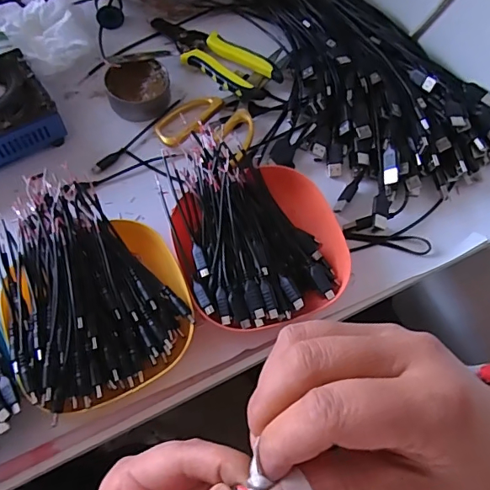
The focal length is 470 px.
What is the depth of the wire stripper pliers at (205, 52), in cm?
50.8
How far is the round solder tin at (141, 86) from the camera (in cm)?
47.6
